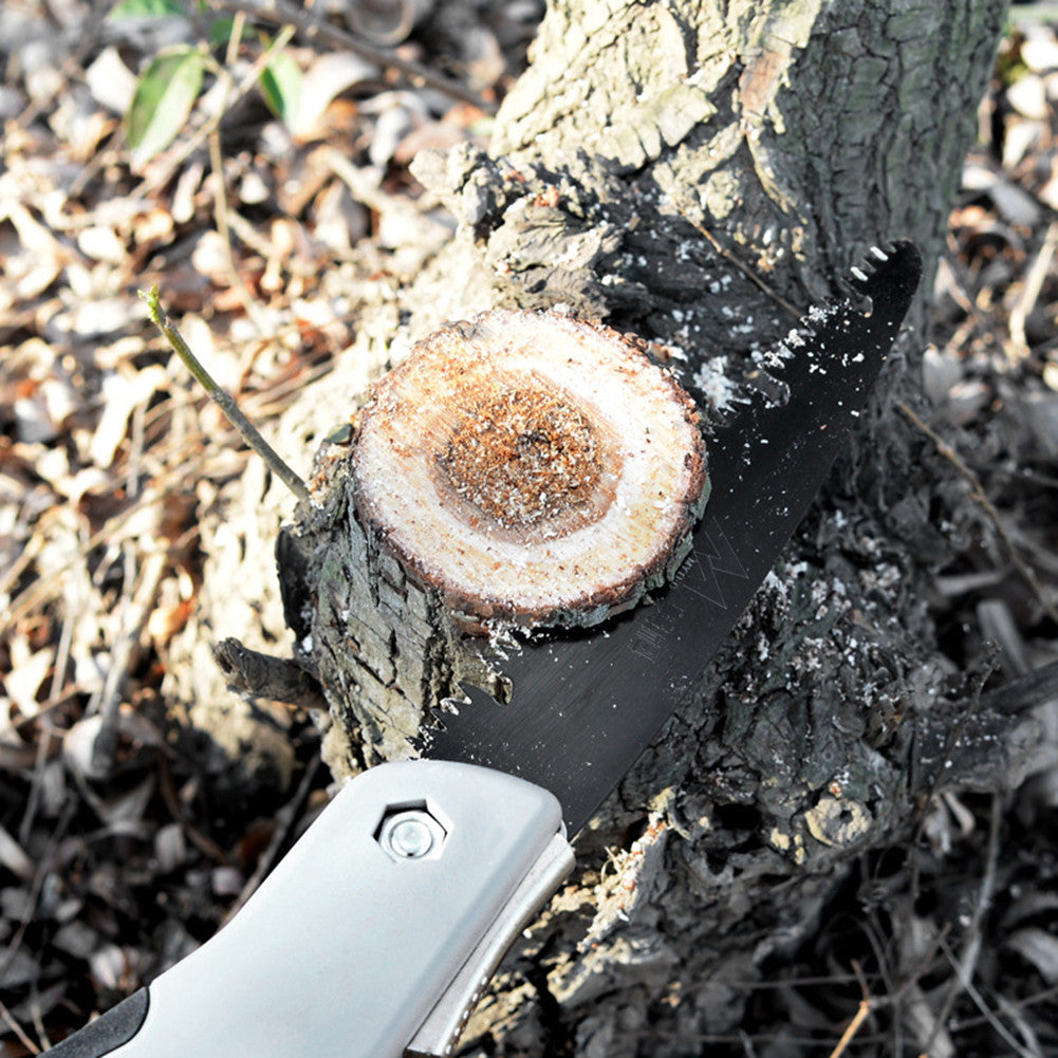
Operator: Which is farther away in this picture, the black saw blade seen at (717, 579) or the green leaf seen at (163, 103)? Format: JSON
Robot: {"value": "green leaf"}
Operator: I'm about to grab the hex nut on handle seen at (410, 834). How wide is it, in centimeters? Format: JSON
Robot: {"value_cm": 1.5}
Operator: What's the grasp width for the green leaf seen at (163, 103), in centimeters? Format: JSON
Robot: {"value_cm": 2.0}
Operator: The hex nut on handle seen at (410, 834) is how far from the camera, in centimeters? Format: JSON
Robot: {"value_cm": 33.8}
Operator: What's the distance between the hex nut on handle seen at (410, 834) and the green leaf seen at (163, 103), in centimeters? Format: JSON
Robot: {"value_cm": 29.1}
